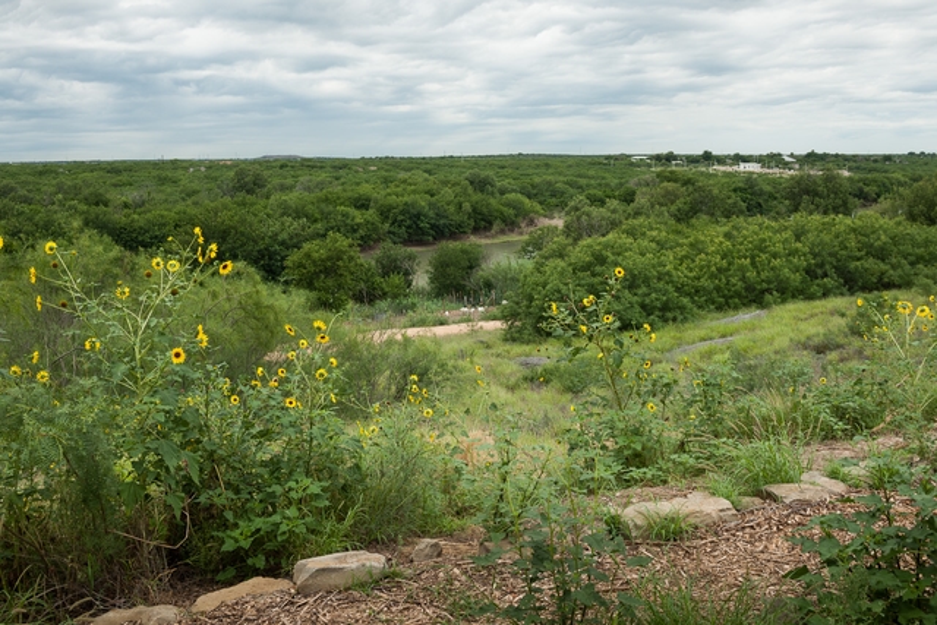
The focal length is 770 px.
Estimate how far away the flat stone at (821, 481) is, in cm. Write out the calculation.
Endpoints: (802, 473), (847, 492)
Actual span ≈ 26.3 cm
Span in pixels = sqrt((847 - 802)^2 + (492 - 473)^2) = 49 px
Distance = focal length * actual span / span in pixels = 770 * 26.3 / 49 = 413.3 cm
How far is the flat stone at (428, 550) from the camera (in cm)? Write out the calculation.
Endpoints: (410, 553), (442, 548)
Actual span ≈ 14.3 cm
Span in pixels = sqrt((442 - 410)^2 + (553 - 548)^2) = 32 px
Distance = focal length * actual span / span in pixels = 770 * 14.3 / 32 = 344.1 cm
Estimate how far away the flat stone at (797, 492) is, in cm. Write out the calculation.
Endpoints: (764, 494), (830, 492)
Actual span ≈ 34.1 cm
Span in pixels = sqrt((830 - 764)^2 + (494 - 492)^2) = 66 px
Distance = focal length * actual span / span in pixels = 770 * 34.1 / 66 = 397.8 cm
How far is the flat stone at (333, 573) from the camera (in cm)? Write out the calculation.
Endpoints: (292, 579), (387, 564)
Actual span ≈ 38.7 cm
Span in pixels = sqrt((387 - 292)^2 + (579 - 564)^2) = 96 px
Distance = focal length * actual span / span in pixels = 770 * 38.7 / 96 = 310.4 cm
